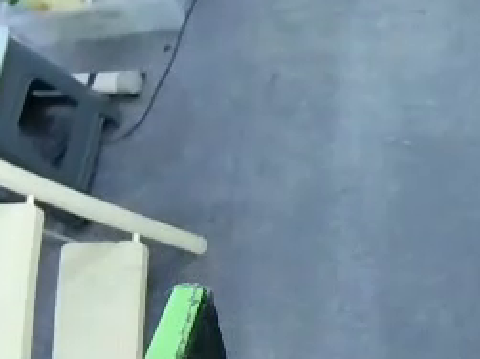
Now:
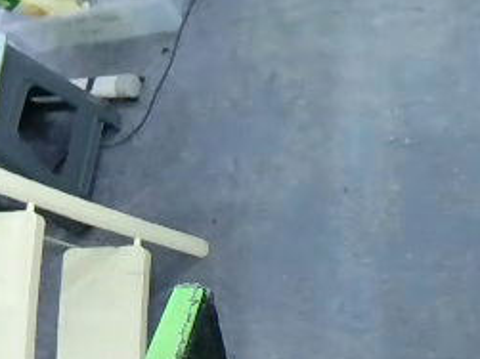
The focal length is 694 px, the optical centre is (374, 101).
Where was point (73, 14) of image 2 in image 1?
[76, 9]
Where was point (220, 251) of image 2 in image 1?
[219, 249]
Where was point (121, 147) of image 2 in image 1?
[121, 143]
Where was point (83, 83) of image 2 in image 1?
[84, 78]
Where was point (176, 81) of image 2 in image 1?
[178, 78]
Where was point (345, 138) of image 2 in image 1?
[345, 139]
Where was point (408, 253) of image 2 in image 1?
[406, 254]
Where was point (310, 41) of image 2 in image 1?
[313, 41]
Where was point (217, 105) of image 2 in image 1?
[218, 104]
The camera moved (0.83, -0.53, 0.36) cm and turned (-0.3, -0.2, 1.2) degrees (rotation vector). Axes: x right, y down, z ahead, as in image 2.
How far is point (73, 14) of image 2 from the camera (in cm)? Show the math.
Same point in image 1: (76, 9)
Lens distortion: too large to triangulate
Depth ~ 174.5 cm
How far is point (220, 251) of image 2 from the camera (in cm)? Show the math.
Same point in image 1: (219, 249)
Lens distortion: too large to triangulate
Depth ~ 151.2 cm
